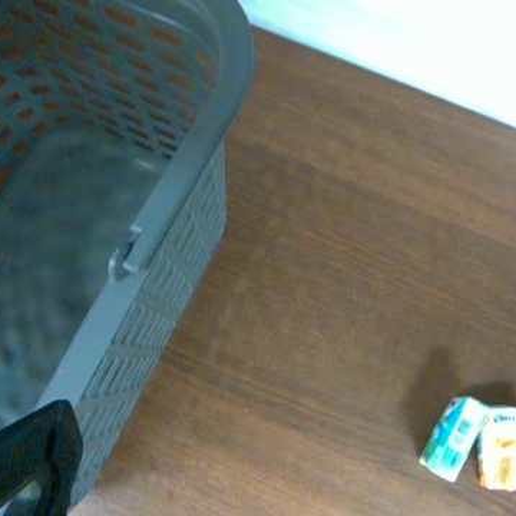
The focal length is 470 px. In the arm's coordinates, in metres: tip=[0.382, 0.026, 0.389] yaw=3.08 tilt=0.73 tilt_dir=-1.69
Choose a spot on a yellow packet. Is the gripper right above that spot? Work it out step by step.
Yellow packet: pixel (509, 466)
Where the gripper would land: (292, 396)
Error right in the image ≈ 0.213 m
Error up in the image ≈ -0.064 m
Image right, in the arm's axes = (cos(yaw), sin(yaw)) = (cos(3.08), sin(3.08)) = (-0.998, 0.062)
Image up, in the arm's axes = (-sin(yaw), cos(yaw)) = (-0.062, -0.998)
Move = error right * image right + error up * image up = 0.213 * (-0.998, 0.062) + (-0.064) * (-0.062, -0.998) = (-0.209, 0.077) m
Goal = tip + move = (0.382, 0.026) + (-0.209, 0.077) = (0.173, 0.103) m
Length of the move = sqrt((-0.209)^2 + 0.077^2) = 0.223 m
Lined up (within 0.02 m)? 0.223 >= 0.02, so no
